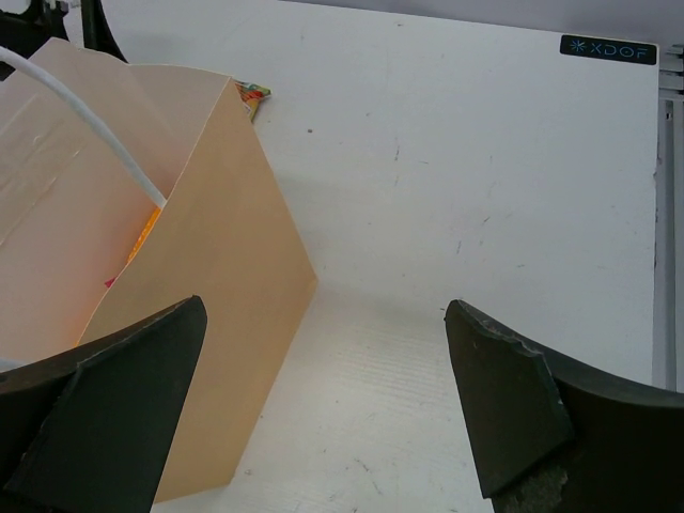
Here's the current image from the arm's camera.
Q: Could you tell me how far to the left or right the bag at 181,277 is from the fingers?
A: 0.070 m to the left
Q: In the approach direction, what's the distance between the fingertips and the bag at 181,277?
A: 0.037 m
